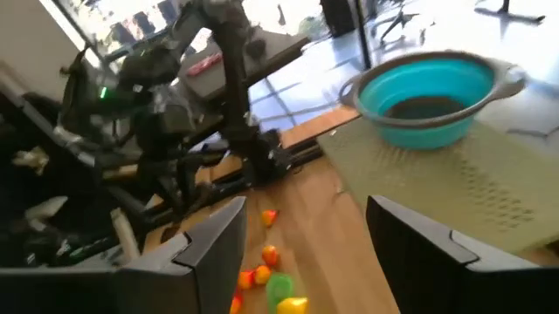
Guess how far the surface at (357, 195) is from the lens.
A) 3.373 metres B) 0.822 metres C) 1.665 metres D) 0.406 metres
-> D)
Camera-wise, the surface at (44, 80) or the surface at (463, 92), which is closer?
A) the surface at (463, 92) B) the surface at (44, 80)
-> A)
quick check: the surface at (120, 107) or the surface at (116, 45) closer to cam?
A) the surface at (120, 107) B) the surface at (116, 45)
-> A)
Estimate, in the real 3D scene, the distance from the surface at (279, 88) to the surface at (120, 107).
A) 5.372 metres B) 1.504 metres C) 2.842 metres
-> C)
